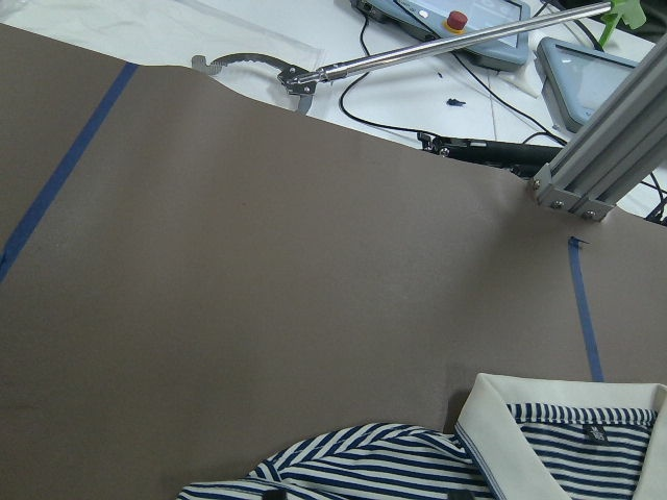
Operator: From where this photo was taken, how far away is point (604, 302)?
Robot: That's 39.6 cm.
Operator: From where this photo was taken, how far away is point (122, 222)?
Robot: That's 31.6 cm.
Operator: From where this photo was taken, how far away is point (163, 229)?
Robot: That's 32.2 cm.
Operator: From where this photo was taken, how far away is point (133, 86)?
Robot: That's 38.7 cm.
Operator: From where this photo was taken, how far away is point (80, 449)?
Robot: That's 23.9 cm.
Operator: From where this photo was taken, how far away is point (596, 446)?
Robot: That's 31.8 cm.
